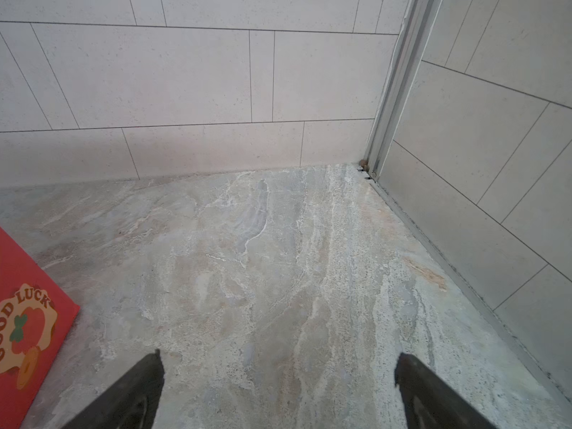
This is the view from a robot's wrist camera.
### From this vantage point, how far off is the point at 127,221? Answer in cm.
Approximately 33.3 centimeters.

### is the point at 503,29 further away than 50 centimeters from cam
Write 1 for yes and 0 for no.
0

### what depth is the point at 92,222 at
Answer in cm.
I'd estimate 32.6 centimeters.

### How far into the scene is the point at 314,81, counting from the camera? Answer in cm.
That's 42.7 centimeters.

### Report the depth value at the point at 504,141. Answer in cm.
About 27.9 centimeters from the camera.

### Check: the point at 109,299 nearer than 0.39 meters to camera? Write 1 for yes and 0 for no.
1

